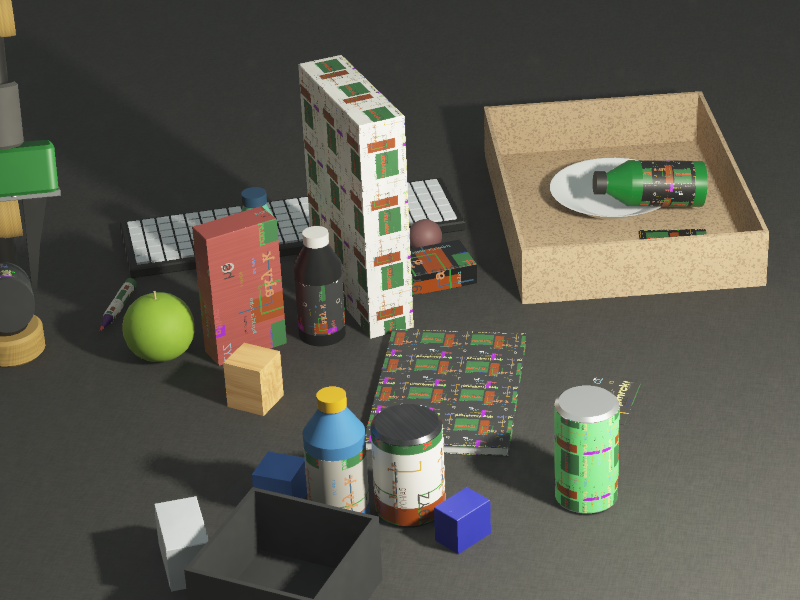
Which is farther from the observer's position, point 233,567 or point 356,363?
point 356,363

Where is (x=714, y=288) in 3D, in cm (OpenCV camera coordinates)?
(38.4, -1.4, 253.4)

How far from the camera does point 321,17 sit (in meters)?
3.303

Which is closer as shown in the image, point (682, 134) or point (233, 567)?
point (233, 567)

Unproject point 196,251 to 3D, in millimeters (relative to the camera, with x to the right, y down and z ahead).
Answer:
(-234, -56, 2384)

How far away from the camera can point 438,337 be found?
2444 millimetres

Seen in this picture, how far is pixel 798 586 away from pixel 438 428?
0.390 meters

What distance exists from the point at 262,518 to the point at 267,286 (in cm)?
39.6

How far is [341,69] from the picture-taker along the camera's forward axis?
245.6 centimetres

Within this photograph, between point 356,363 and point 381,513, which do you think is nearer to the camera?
point 381,513

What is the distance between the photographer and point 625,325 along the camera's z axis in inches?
97.35

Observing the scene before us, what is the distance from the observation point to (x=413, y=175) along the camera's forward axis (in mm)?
2825

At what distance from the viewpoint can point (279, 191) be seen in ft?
9.190

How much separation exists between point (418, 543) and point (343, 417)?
0.153 m

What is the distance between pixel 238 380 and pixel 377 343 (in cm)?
20.6

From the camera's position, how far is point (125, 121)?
9.863 feet

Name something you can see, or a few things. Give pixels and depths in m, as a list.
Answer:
- block (253, 379): 2.318 m
- bin (288, 553): 2.109 m

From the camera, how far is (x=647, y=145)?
2867 mm
